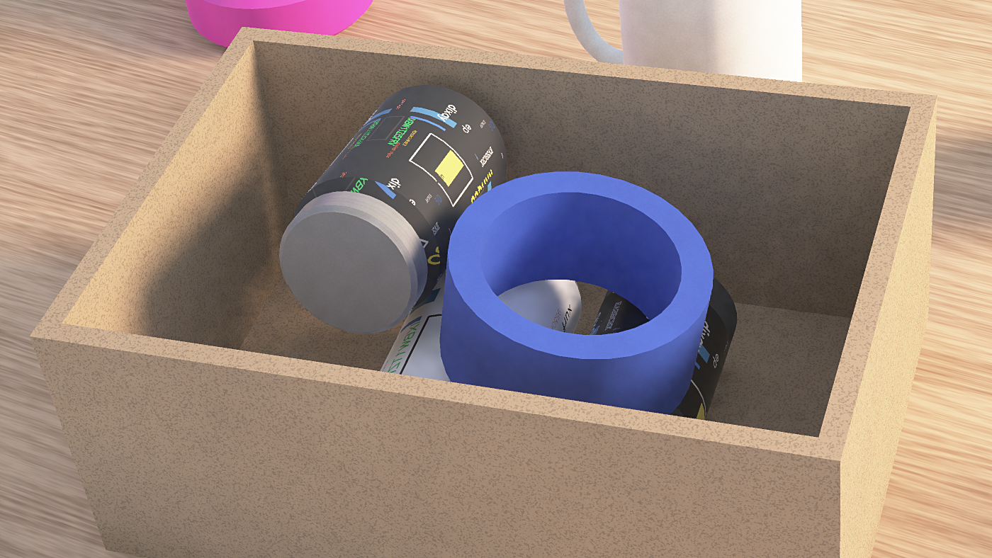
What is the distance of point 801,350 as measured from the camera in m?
0.871

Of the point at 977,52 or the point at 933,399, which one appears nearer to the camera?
the point at 933,399

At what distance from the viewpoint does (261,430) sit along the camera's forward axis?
0.748 meters

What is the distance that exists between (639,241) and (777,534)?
148 millimetres

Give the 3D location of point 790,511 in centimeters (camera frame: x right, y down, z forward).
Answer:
(9.9, 7.8, 68.8)

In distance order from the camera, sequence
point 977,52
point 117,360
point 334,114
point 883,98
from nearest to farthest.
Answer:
point 117,360 → point 883,98 → point 334,114 → point 977,52

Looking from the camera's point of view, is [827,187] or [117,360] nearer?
[117,360]

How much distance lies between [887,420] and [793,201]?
11.3 cm

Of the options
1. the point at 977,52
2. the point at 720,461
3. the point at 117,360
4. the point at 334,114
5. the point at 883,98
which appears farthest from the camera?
the point at 977,52

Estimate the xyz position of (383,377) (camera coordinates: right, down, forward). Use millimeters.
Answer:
(-39, 34, 717)

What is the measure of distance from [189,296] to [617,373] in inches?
8.30

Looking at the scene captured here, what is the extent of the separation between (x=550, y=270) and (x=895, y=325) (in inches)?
5.54

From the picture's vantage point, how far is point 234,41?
2.901 feet

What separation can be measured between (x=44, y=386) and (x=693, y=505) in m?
0.342

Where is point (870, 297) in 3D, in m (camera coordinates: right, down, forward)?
(0.132, 0.006, 0.721)

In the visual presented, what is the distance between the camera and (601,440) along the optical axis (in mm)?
694

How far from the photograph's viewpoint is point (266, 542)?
2.606 feet

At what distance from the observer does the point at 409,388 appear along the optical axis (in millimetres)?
712

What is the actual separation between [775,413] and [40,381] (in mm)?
326

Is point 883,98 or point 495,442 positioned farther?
point 883,98

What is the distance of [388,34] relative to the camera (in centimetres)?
108.8

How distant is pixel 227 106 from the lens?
868 millimetres

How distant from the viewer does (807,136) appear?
2.705 feet
